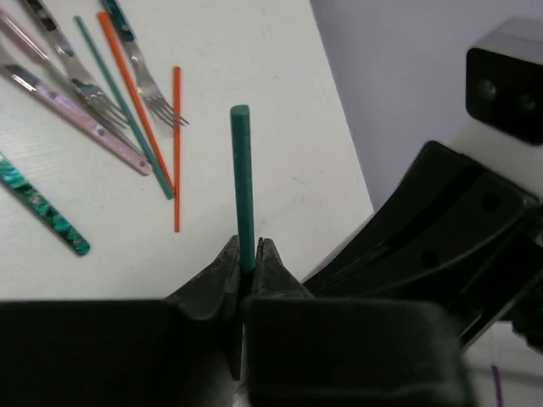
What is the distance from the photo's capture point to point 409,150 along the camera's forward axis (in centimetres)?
67.7

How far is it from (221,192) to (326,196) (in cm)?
23.5

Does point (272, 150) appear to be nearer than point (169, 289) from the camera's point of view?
No

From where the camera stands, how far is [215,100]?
0.417 metres

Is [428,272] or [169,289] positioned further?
[169,289]

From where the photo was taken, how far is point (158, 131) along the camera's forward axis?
350mm

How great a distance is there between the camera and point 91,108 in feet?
0.982

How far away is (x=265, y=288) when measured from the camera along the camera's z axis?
8.7 cm

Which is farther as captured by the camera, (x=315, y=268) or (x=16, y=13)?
(x=315, y=268)

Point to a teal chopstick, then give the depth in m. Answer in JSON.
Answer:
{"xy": [127, 110], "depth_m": 0.326}

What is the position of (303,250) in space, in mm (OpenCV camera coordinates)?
(58, 67, 509)

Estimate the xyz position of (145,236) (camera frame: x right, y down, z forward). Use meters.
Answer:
(-0.116, 0.029, 0.323)

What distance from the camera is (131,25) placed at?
1.128 feet

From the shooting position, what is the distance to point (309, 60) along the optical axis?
0.602 metres

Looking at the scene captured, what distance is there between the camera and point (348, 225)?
62.1cm

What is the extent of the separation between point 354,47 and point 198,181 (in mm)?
493

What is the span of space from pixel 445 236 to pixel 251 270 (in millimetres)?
86

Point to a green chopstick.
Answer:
[241, 179]

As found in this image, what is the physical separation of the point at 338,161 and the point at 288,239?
0.221 meters
